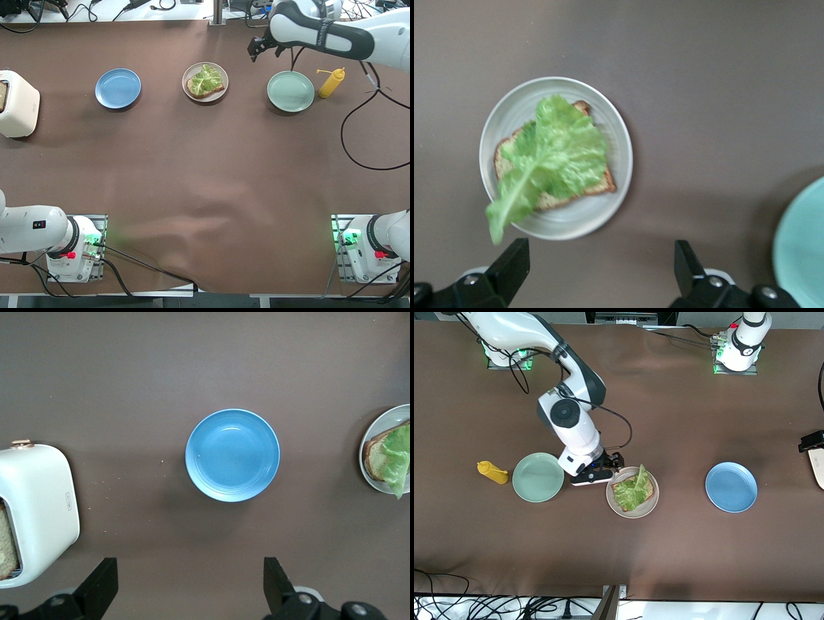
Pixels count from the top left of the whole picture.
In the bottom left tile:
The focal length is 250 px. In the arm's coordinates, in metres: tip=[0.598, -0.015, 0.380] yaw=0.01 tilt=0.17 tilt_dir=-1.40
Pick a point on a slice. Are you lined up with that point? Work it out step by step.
Slice: pixel (8, 544)
Spot straight below the gripper: (196, 453)
Error right in the picture ≈ -0.300 m
Error up in the picture ≈ -0.104 m
Picture right, in the arm's axes = (cos(yaw), sin(yaw)) = (cos(0.01), sin(0.01)) = (1.000, 0.010)
Picture up, in the arm's axes = (-sin(yaw), cos(yaw)) = (-0.010, 1.000)
Move = error right × picture right + error up × picture up = -0.300 × (1.000, 0.010) + (-0.104) × (-0.010, 1.000) = (-0.299, -0.107) m
New position = tip + move = (0.598, -0.015) + (-0.299, -0.107) = (0.299, -0.122) m
Distance to move = √((-0.299)² + (-0.107)²) = 0.318 m
Lined up (within 0.02 m)? 0.318 ≥ 0.02, so no
